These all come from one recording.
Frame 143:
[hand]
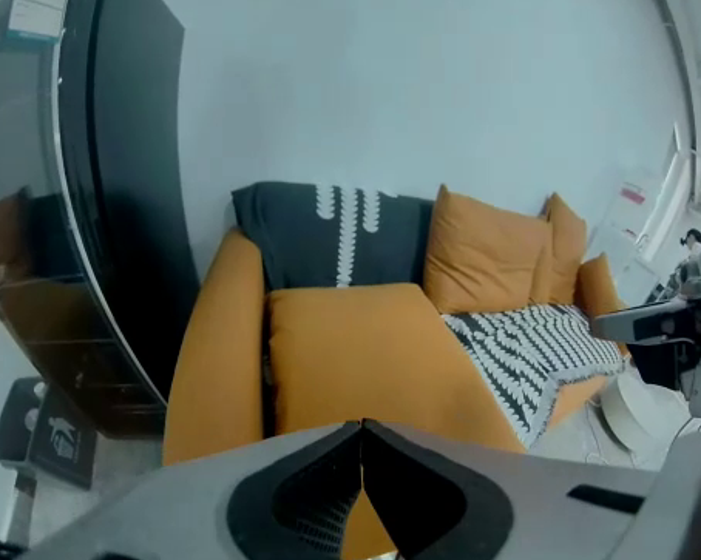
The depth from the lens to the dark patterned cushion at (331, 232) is 25 inches.
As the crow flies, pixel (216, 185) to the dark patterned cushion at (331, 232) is 13 inches.
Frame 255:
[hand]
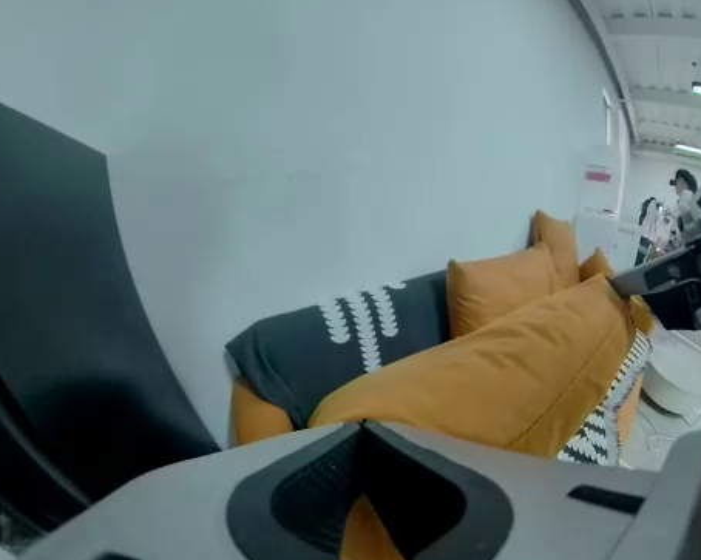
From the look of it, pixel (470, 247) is 30 inches from the camera.
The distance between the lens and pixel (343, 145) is 19 inches.
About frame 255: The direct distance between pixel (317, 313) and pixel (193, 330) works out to 10 inches.
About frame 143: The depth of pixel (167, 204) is 18 inches.
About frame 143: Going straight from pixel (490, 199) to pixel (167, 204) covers 41 inches.
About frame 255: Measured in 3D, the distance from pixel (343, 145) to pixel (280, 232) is 9 inches.
